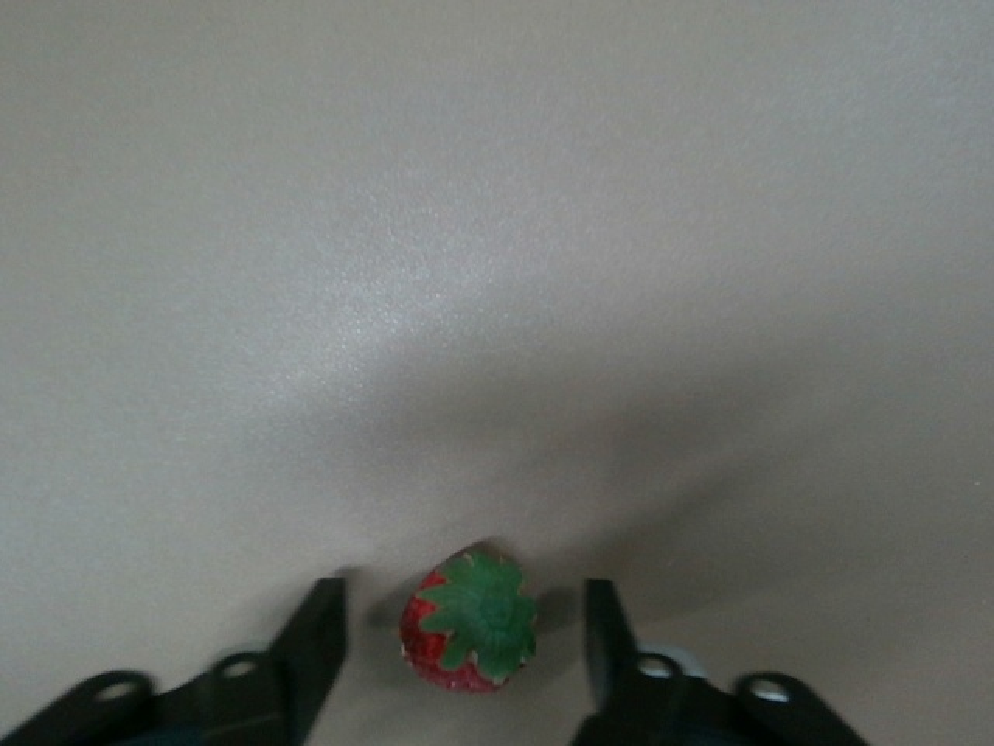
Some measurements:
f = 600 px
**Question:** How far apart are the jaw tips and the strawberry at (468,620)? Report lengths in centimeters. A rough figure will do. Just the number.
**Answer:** 2

